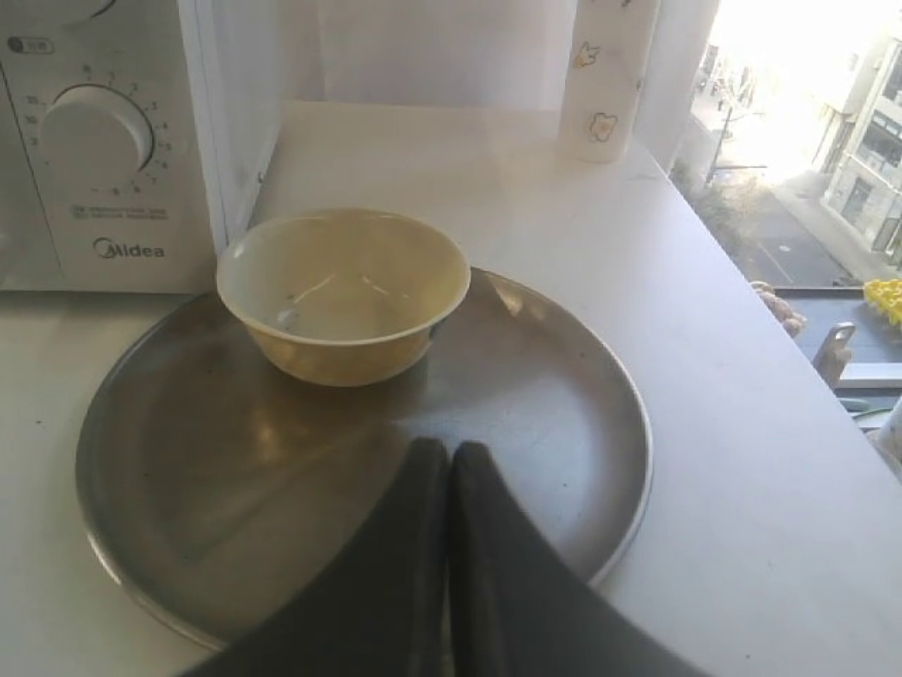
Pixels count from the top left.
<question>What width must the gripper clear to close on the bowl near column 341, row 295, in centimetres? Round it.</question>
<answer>12 cm</answer>
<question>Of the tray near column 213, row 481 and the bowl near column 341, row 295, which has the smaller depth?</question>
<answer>The tray</answer>
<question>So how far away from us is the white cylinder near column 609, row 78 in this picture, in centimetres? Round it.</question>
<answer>61 cm</answer>
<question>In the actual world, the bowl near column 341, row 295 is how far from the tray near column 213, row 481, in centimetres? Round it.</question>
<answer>14 cm</answer>
